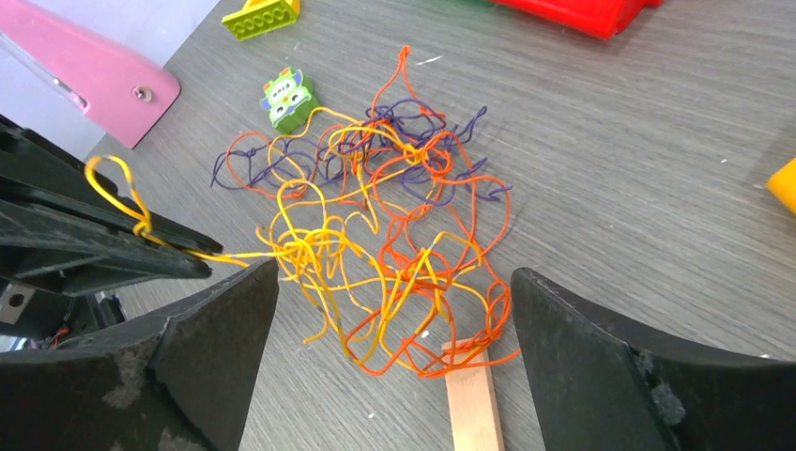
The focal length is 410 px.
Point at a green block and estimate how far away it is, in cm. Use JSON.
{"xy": [288, 102], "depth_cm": 39.7}
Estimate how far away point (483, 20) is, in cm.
35.5
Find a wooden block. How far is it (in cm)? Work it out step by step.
Location: (471, 390)
Edges: (450, 414), (496, 407)
Apparent span = √((496 − 450)² + (414 − 407)²) = 47 px
Real span ≈ 2.6 cm
Depth = focal length × real span ÷ apparent span = 410 × 2.6 ÷ 47 = 22.7 cm
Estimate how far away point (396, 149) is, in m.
0.33
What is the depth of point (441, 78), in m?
0.35
